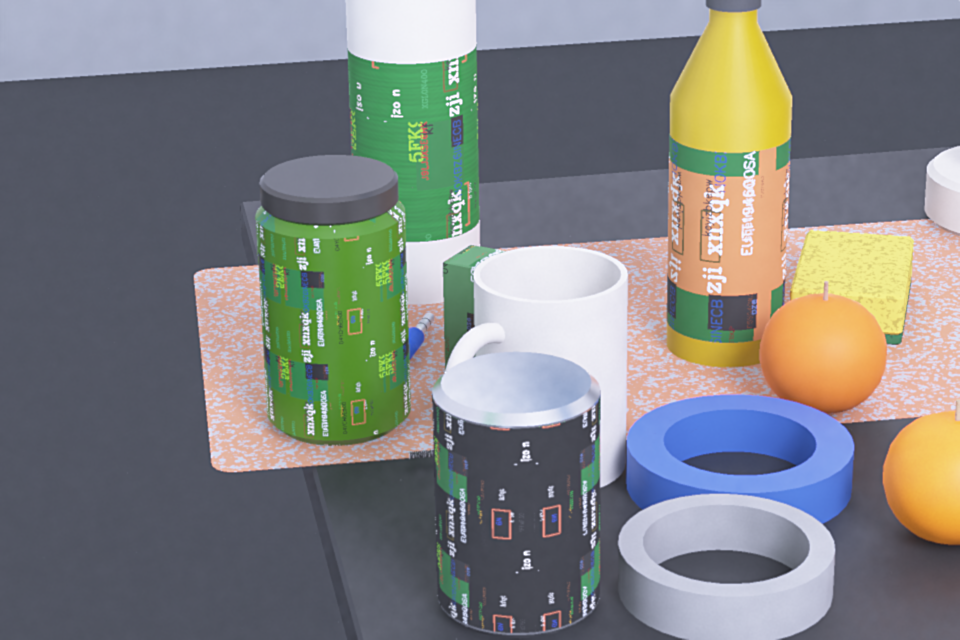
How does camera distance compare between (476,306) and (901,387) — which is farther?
(901,387)

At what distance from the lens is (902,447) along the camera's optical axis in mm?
1080

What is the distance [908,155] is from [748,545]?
0.603 metres

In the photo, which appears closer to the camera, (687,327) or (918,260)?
(687,327)

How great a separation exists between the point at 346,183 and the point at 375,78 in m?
0.178

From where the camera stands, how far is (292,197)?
1.153 m

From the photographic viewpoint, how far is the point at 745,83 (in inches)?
48.50

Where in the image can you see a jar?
(334,299)

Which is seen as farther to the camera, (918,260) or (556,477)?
(918,260)

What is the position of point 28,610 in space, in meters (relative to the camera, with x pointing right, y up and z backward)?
(-0.526, -0.338, -2.679)

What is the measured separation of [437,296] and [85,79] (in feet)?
11.149

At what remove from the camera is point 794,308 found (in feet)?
3.981

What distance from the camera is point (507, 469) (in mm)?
984

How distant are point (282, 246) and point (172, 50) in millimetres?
3606

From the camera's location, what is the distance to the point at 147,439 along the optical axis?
309.9 cm

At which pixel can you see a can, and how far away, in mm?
(517, 493), 988 mm

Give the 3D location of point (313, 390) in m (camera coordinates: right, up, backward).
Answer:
(-0.086, -0.036, -1.186)

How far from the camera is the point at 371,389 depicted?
1.190 meters

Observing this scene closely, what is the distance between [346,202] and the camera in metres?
1.150
